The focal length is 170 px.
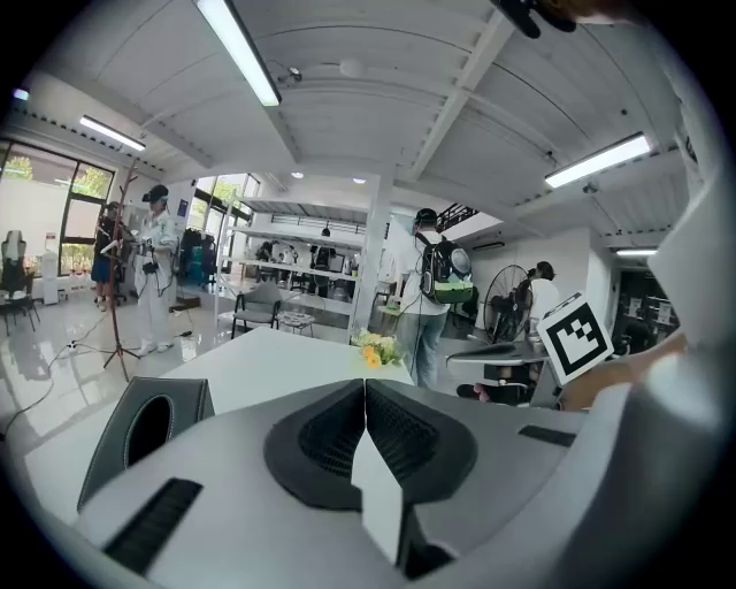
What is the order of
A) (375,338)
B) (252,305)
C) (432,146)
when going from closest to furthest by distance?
(375,338) → (432,146) → (252,305)

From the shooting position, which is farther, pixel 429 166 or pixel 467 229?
pixel 467 229

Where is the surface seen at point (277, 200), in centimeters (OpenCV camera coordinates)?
(-112.7, -122.2, 192.4)

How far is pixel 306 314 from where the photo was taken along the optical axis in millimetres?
1995

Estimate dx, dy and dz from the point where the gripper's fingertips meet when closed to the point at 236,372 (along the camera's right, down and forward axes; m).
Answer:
(-0.330, 0.136, 0.243)

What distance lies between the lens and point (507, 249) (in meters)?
3.75

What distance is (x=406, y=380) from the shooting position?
1.591 feet

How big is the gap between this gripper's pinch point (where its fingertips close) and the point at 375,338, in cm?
48.8

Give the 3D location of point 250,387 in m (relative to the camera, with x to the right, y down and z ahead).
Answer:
(-0.261, 0.206, 0.323)

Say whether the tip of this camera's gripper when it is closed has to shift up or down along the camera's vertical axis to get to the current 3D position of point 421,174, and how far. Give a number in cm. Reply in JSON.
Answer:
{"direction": "up", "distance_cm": 196.4}

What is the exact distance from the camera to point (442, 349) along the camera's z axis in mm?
2914

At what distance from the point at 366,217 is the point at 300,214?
107.0 centimetres

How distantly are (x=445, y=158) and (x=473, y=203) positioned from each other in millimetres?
958

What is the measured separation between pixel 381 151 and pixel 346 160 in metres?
0.57

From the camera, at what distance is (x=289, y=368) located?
1.439 feet

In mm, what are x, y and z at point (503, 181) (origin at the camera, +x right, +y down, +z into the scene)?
(2053, -1721, 1913)

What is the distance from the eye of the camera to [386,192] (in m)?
2.34

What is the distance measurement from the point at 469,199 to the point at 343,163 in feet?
6.99

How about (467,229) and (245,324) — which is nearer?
(245,324)

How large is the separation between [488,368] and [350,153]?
3035 mm

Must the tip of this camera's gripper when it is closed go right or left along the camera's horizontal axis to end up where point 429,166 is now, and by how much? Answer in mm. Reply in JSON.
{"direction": "right", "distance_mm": 941}

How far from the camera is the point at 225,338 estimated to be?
1.88 m

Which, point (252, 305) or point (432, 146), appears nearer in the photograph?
point (432, 146)

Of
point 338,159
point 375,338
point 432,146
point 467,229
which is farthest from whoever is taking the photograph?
point 467,229

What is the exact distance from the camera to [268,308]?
1950mm

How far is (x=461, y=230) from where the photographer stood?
160.59 inches

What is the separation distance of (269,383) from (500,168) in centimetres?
313.5
